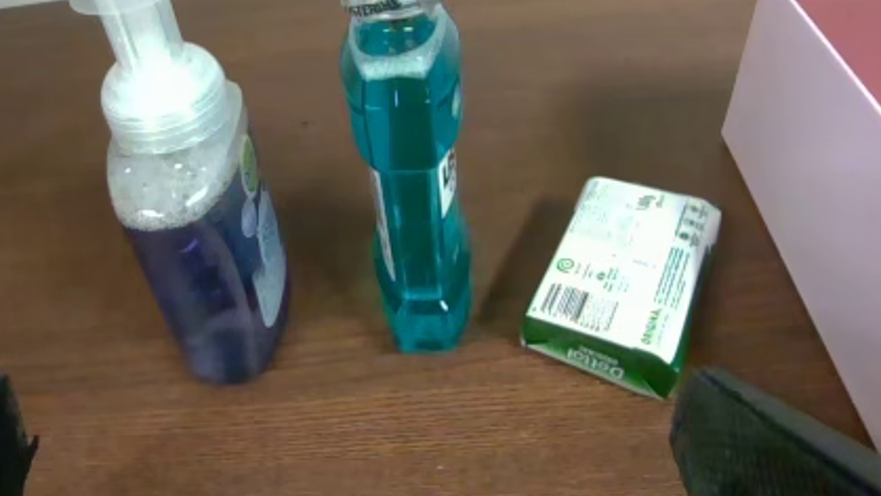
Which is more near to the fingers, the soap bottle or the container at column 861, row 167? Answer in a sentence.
The soap bottle sits closer.
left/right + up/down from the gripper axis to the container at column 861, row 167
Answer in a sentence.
It's 0.171 m to the right and 0.029 m down in the gripper's frame.
